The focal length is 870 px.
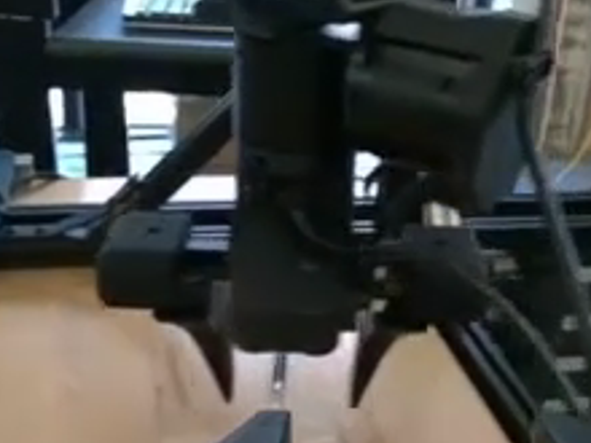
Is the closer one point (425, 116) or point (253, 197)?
point (425, 116)

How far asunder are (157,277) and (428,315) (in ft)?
0.422

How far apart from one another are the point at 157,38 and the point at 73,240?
0.439 metres

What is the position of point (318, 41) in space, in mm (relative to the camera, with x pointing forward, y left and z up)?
(358, -9, 72)

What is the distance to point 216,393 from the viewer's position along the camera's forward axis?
0.500m

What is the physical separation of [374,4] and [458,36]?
37mm

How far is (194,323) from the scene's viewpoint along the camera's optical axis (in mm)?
424

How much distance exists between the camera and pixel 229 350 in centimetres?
44.9

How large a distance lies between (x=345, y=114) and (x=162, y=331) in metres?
0.256

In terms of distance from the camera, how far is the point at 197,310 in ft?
1.373

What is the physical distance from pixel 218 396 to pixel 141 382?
0.158 feet

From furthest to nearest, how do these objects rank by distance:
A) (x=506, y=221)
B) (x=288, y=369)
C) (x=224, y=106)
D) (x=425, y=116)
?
(x=506, y=221) → (x=224, y=106) → (x=288, y=369) → (x=425, y=116)

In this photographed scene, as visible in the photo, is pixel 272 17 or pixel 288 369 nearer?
pixel 272 17

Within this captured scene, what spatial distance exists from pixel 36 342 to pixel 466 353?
0.892 feet

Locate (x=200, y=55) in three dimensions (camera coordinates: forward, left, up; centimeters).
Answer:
(99.3, 10.5, 18.3)

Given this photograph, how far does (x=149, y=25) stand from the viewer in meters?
1.052

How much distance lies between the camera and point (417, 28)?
33.5 cm

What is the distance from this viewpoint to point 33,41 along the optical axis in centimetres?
100.4

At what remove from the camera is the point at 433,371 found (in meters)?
0.534

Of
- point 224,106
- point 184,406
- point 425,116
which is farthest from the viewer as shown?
point 224,106

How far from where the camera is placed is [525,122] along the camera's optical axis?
344 millimetres

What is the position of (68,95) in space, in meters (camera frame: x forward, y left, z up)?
(1.103, 0.280, 0.154)

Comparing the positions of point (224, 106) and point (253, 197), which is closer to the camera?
point (253, 197)
